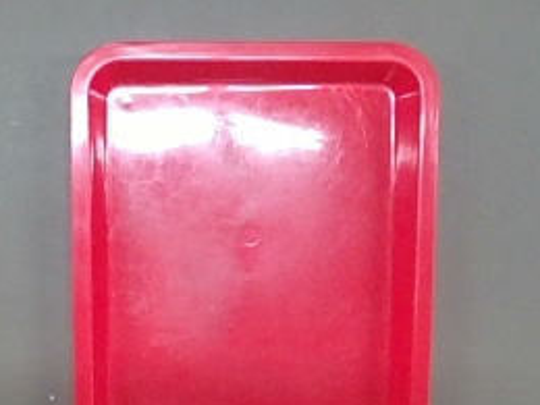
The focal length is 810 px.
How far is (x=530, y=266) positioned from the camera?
649 mm

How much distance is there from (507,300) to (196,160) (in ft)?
0.867

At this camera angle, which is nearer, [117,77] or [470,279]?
[117,77]

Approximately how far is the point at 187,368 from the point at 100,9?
278 millimetres

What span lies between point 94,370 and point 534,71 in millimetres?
399

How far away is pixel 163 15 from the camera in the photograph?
0.615 metres

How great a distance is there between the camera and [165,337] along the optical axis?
609 millimetres

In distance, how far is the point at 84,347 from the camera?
572 millimetres

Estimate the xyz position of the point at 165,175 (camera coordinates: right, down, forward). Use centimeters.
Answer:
(-8.0, -2.0, 61.2)

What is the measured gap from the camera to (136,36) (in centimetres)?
61.2

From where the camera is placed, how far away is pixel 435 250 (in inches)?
25.14

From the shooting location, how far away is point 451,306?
640mm

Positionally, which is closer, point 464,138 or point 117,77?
point 117,77

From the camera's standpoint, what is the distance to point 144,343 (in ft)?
1.991

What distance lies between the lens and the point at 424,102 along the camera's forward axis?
1.994 ft

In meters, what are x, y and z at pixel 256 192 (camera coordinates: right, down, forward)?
(-0.011, -0.007, 0.620)

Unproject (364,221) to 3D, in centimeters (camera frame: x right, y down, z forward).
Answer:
(7.0, 1.6, 63.1)

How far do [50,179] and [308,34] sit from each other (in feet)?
0.725

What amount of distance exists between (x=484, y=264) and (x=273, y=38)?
23.7 cm

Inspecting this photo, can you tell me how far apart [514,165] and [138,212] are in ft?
0.946
